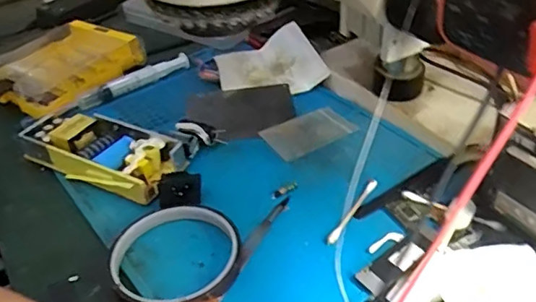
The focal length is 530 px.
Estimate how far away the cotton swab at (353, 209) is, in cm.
37.9
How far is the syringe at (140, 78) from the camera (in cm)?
53.0
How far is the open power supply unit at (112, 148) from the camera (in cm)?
43.2
